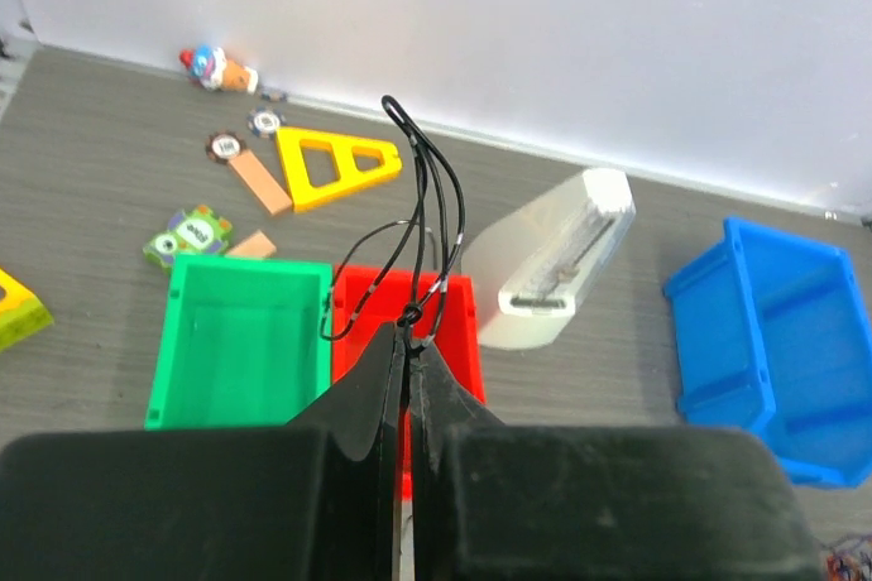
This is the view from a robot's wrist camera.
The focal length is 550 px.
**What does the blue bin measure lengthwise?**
around 26.9 cm

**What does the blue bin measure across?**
around 18.8 cm

